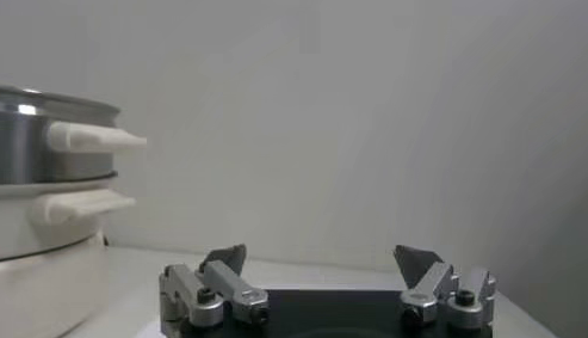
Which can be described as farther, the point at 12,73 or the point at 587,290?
the point at 12,73

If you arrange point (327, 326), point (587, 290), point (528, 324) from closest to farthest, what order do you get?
point (327, 326), point (528, 324), point (587, 290)

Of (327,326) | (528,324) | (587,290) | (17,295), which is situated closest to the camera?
(327,326)

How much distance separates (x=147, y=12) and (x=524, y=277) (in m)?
0.77

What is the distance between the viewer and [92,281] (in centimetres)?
39.9

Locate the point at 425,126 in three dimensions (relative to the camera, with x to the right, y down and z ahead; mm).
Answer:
(213, -70, 626)

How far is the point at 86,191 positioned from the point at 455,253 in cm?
54.5

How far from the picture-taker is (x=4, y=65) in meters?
0.70

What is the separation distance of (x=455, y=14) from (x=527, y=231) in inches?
14.45

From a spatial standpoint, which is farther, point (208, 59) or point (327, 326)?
point (208, 59)

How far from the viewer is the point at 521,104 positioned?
60.8 centimetres

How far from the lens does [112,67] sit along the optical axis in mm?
677

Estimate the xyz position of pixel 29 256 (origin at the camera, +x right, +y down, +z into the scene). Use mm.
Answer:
(-215, 71, 322)

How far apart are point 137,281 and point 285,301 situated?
1.436 ft

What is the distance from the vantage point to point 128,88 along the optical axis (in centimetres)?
67.7

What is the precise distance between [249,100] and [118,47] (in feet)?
0.82

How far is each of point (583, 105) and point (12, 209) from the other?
746 mm

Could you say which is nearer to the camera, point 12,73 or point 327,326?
point 327,326

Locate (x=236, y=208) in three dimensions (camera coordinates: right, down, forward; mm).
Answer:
(-97, 66, 668)

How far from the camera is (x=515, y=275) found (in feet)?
2.06

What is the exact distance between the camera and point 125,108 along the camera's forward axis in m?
0.68

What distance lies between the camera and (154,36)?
0.67 metres

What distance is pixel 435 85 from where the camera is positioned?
0.62 metres
